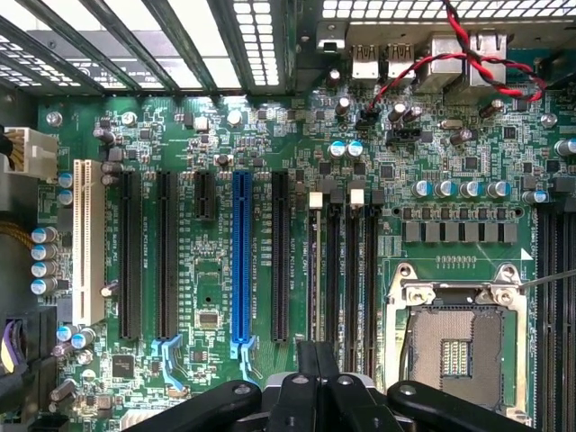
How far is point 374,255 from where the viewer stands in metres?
0.192

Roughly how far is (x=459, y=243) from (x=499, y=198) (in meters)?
0.033

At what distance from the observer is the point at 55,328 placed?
0.632 feet

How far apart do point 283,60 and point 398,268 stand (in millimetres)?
120

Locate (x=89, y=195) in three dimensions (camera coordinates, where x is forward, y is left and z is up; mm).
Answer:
(180, 101, 12)

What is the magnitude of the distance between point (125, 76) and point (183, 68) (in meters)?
0.033

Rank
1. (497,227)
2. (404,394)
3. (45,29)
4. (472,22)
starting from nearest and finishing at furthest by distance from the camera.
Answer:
(404,394)
(45,29)
(472,22)
(497,227)

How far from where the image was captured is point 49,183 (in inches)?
7.67

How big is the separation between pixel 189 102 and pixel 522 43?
173 millimetres

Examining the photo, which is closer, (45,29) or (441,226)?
(45,29)

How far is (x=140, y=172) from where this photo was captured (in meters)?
0.195

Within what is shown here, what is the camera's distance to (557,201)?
0.178 m

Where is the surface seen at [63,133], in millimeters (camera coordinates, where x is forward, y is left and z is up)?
(195, 125, 48)

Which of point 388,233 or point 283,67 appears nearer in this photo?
point 283,67

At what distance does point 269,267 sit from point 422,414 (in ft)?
0.380

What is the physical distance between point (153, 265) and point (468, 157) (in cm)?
18.2

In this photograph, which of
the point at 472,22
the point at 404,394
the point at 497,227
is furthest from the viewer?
the point at 497,227

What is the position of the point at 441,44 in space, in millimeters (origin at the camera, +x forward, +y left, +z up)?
(164, -72, 82)

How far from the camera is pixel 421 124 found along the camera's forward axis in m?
0.193

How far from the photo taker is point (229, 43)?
0.451 feet

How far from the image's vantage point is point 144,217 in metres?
0.195

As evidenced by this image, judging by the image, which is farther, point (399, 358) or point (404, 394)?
point (399, 358)

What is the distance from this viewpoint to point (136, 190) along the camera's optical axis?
0.191 metres
